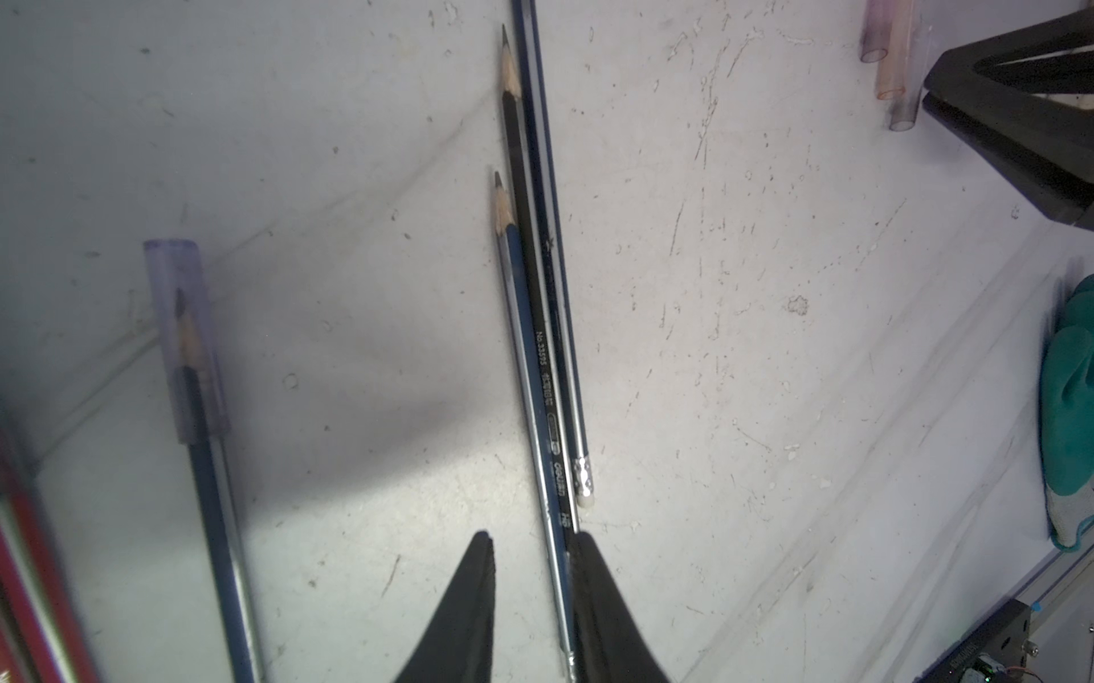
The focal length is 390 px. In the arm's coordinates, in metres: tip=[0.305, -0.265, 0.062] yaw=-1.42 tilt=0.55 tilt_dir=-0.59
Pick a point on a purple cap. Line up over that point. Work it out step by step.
Purple cap: at (180, 300)
Going straight down, the gripper lands at: (489, 480)
Offset right in the picture ≈ -0.080 m
Offset up in the picture ≈ 0.059 m
Picture right, in the arm's axes = (cos(yaw), sin(yaw)) = (cos(-1.42), sin(-1.42)) = (0.150, -0.989)
Picture up, in the arm's axes = (-sin(yaw), cos(yaw)) = (0.989, 0.150)
Move = offset right · picture right + offset up · picture up = -0.080 · (0.150, -0.989) + 0.059 · (0.989, 0.150) = (0.046, 0.088) m
Target = tip + move = (0.305, -0.265) + (0.046, 0.088) = (0.351, -0.177) m
Distance to move = √(0.046² + 0.088²) = 0.099 m
Lined up already (within 0.02 m)? 0.099 ≥ 0.02, so no
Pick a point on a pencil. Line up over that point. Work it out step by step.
Pencil: at (510, 250)
Going straight down, the gripper lands at: (489, 480)
Offset right in the picture ≈ 0.005 m
Offset up in the picture ≈ 0.075 m
Picture right, in the arm's axes = (cos(yaw), sin(yaw)) = (cos(-1.42), sin(-1.42)) = (0.150, -0.989)
Picture up, in the arm's axes = (-sin(yaw), cos(yaw)) = (0.989, 0.150)
Move = offset right · picture right + offset up · picture up = 0.005 · (0.150, -0.989) + 0.075 · (0.989, 0.150) = (0.075, 0.006) m
Target = tip + move = (0.305, -0.265) + (0.075, 0.006) = (0.380, -0.259) m
Distance to move = √(0.075² + 0.006²) = 0.075 m
Lined up already (within 0.02 m)? 0.075 ≥ 0.02, so no
